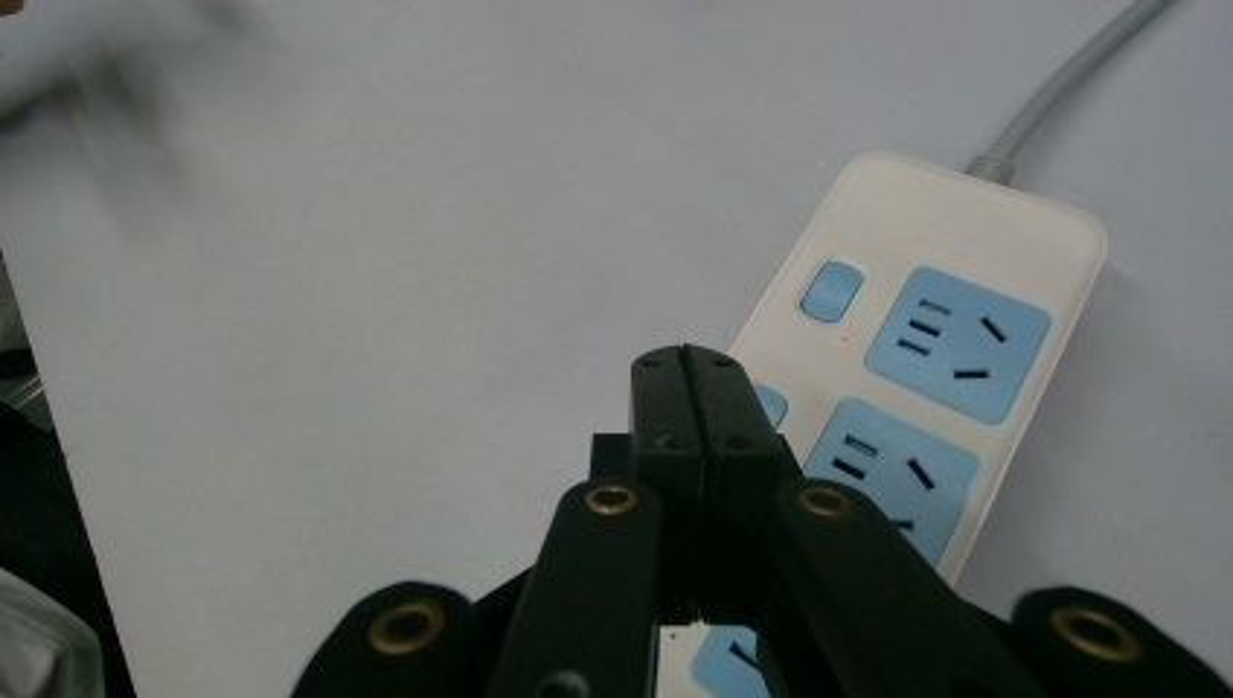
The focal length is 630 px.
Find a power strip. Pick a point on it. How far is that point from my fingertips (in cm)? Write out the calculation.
Where the fingertips would meet: at (665, 385), depth ≈ 11.2 cm
Power strip: at (905, 335), depth ≈ 15.8 cm
Forward = object depth - fingertip depth = 15.8 - 11.2 = 4.6 cm
Right of the fingertips ≈ 6.4 cm
Down from the fingertips ≈ -1.0 cm
Total distance = √(forward² + right² + down²) = √(4.6² + 6.4² + (-1.0)²) = 7.9 cm
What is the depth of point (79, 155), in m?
0.339
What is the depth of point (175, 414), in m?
0.246
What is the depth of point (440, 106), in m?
0.282
